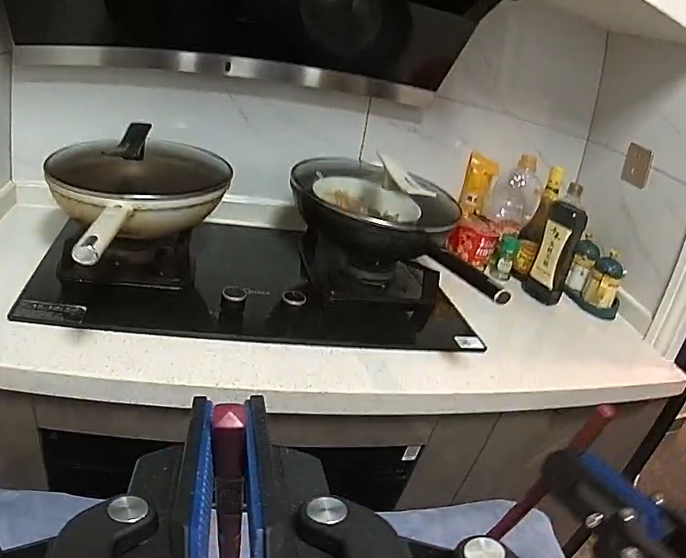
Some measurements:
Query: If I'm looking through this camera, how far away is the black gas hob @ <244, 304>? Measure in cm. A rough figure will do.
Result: 75
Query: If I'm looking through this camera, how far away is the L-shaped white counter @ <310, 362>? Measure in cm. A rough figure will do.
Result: 71
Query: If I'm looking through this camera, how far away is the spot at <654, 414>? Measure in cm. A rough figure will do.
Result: 96
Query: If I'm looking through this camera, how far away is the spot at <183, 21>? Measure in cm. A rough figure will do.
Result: 82
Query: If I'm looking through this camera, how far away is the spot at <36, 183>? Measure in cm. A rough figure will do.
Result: 97
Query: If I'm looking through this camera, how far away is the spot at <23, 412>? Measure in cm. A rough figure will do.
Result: 58
